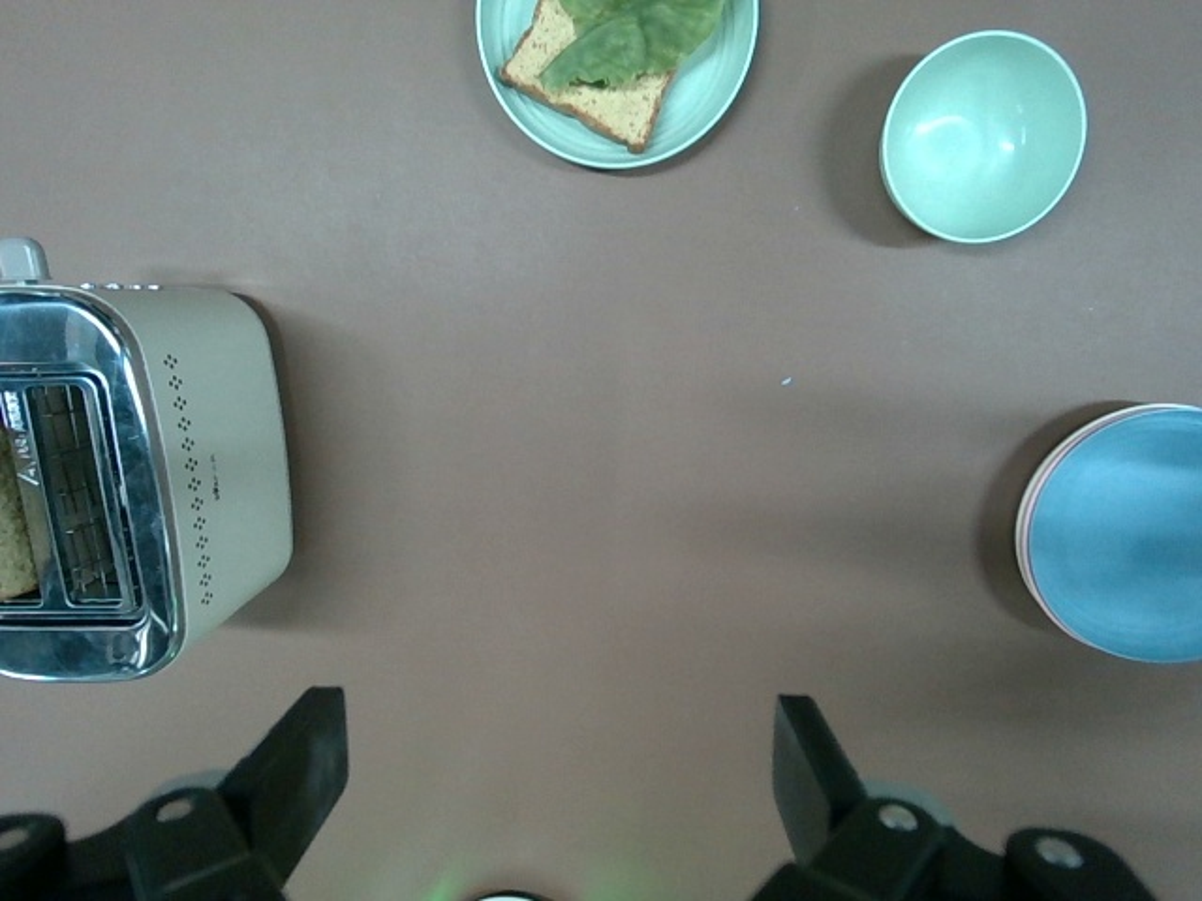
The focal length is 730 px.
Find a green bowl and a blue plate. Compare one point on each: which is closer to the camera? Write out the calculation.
Green bowl: pixel (983, 139), depth ≈ 52.2 cm
Blue plate: pixel (1112, 505), depth ≈ 57.6 cm
Depths: 52.2 < 57.6
Closer: green bowl
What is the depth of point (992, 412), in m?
0.577
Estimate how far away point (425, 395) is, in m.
0.595
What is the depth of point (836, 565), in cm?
61.0
